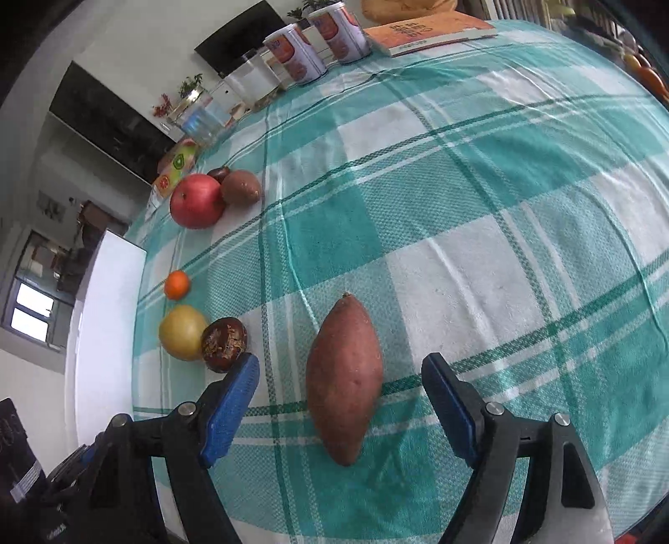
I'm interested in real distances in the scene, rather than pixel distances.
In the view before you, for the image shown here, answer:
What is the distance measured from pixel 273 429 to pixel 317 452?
1.43 inches

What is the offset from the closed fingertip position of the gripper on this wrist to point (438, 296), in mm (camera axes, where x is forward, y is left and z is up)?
(6, -54, 31)

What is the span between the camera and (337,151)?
0.722 ft

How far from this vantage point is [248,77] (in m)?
0.319

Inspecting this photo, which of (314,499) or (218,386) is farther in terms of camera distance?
(314,499)

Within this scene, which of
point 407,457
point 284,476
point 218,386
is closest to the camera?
point 218,386

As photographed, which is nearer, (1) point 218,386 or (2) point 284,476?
(1) point 218,386

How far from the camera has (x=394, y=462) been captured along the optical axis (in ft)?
0.364

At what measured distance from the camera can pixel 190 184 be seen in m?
0.236

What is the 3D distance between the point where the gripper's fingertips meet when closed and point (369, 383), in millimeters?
22

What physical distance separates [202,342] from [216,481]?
0.123 metres

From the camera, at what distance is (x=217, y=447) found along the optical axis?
6.4 cm

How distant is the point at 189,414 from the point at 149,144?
11.482ft

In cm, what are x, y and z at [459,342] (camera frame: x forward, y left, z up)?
(12.1, -6.2, -2.8)

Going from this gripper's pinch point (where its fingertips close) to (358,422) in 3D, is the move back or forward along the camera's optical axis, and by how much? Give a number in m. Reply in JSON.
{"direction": "back", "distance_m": 0.020}

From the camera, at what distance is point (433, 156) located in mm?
169

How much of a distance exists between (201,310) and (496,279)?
0.811ft

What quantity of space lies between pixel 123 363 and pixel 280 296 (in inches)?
12.12

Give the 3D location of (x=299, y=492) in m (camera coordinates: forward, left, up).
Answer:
(0.124, 0.025, -0.130)

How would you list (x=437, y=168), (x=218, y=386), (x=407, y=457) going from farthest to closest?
(x=437, y=168), (x=407, y=457), (x=218, y=386)

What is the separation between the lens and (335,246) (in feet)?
0.594

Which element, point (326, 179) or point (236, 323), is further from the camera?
point (326, 179)

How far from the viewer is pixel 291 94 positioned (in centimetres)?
34.8

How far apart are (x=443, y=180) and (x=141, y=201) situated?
4273 mm

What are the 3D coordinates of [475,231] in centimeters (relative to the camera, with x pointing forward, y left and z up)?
(13.7, -8.2, 3.4)

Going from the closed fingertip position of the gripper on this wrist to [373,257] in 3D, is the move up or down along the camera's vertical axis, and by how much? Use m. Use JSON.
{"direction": "up", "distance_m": 0.055}

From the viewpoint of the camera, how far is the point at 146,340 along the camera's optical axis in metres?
0.280
